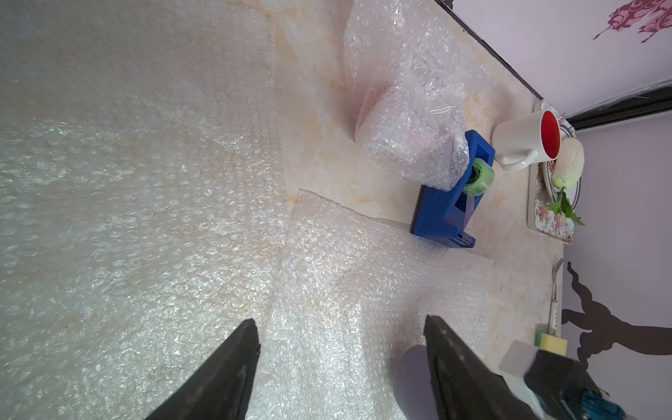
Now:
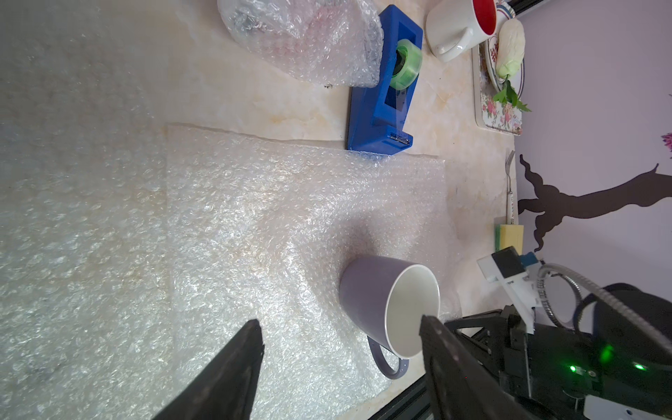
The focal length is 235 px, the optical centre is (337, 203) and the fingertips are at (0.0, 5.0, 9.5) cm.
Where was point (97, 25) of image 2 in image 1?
[272, 124]
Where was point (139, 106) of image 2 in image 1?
[280, 180]
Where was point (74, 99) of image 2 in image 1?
[245, 171]
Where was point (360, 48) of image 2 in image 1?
[445, 164]
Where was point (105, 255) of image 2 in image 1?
[231, 286]
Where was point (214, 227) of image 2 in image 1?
[308, 275]
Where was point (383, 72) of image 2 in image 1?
[459, 182]
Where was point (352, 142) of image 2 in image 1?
[419, 228]
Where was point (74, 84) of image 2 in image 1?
[248, 161]
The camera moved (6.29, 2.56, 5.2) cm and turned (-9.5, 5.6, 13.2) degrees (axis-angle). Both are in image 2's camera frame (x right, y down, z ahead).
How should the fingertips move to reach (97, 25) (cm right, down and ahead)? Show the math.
Match in image 1: (272, 124)
Lens distortion: small
With the camera's turn undone = (272, 124) rotated by (9.5, -5.6, -13.2) degrees = (218, 96)
Disparity in x = 218 - 97 = 121 px
Pixels from centre = 218 - 337 = -119 px
Depth = (focal length * move right - pixels from centre * move ahead) / disparity = (235 * 6.29 - (-119) * 5.2) / 121 = (1478.15 - (-618.8)) / 121 = 2096.95 / 121 = 17.3 cm
Right of the camera ≈ -17.8 cm
Down from the camera ≈ -12.3 cm
Offset = (right, down, depth) - fingertips = (-17.8, -12.3, 17.3) - (0.0, 5.0, 9.5) = (-17.8, -17.3, 7.8) cm
Would closing now pinch that exact spot? no
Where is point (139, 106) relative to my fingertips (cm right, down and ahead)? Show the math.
Match in image 1: (280, 180)
Lens distortion: small
With the camera's turn undone = (280, 180) rotated by (9.5, -5.6, -13.2) degrees = (245, 156)
Disparity in x = 245 - 139 = 106 px
Pixels from centre = 245 - 337 = -92 px
Depth = (focal length * move right - pixels from centre * move ahead) / disparity = (235 * 6.29 - (-92) * 5.2) / 106 = (1478.15 - (-478.4)) / 106 = 1956.55 / 106 = 18.5 cm
Right of the camera ≈ -15.7 cm
Down from the camera ≈ -7.2 cm
Offset = (right, down, depth) - fingertips = (-15.7, -7.2, 18.5) - (0.0, 5.0, 9.5) = (-15.7, -12.2, 9.0) cm
Would closing now pinch that exact spot? no
